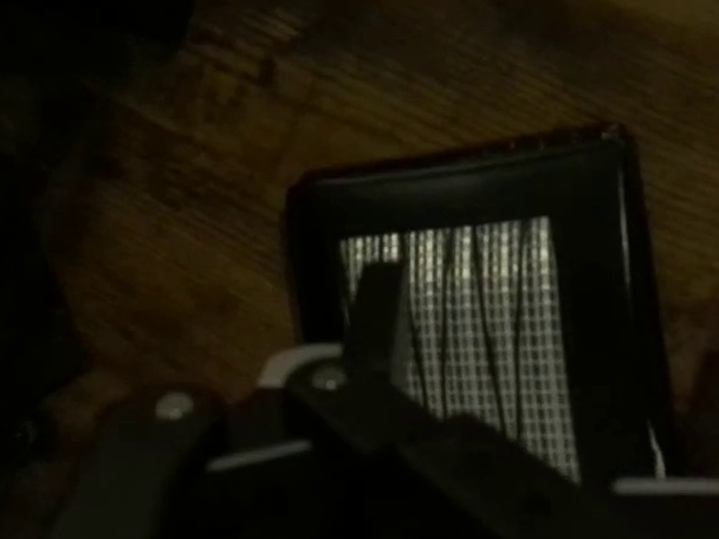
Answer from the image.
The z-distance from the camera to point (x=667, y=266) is 20.9 cm.
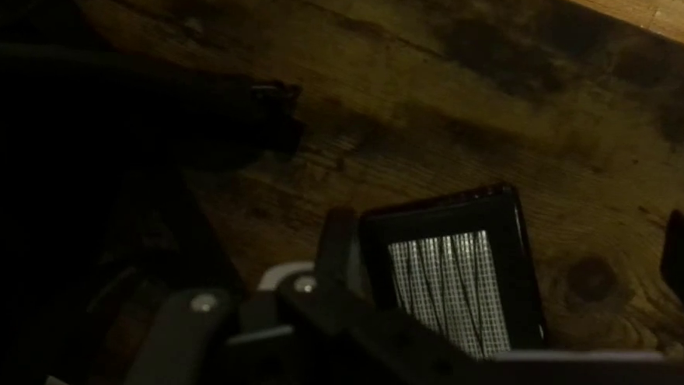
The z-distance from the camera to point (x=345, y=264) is 12.8 cm.
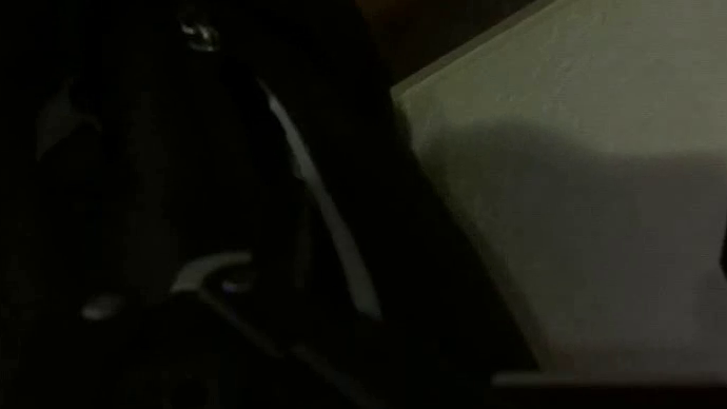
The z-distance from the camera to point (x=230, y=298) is 11.2 cm.
